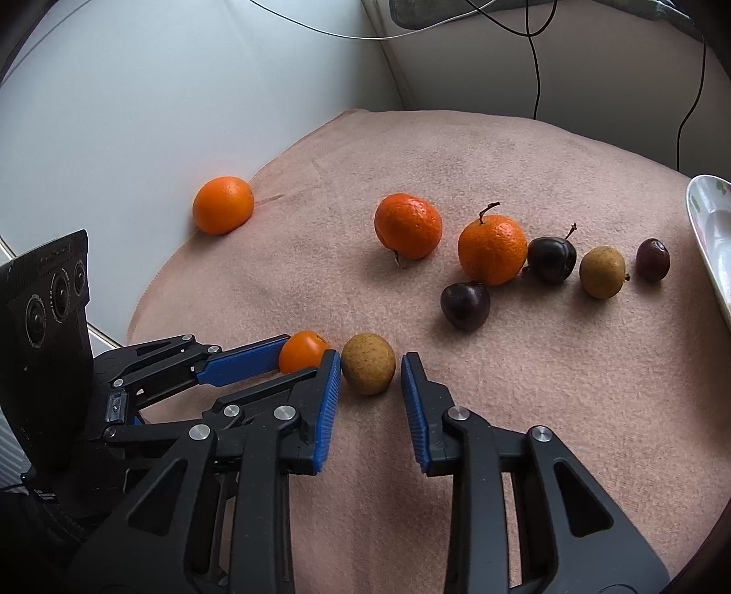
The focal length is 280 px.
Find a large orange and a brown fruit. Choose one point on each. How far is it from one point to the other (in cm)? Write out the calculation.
Large orange: at (224, 203), depth ~ 25.5 cm
Brown fruit: at (366, 357), depth ~ 11.7 cm
Offset across the image ~ 18.9 cm
Depth offset = 25.5 - 11.7 = 13.8 cm
Total distance = sqrt(offset across the image**2 + depth offset**2) = sqrt(18.9**2 + 13.8**2) = 23.4 cm
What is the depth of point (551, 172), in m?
0.170
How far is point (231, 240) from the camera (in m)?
0.263
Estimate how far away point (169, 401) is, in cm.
16.6
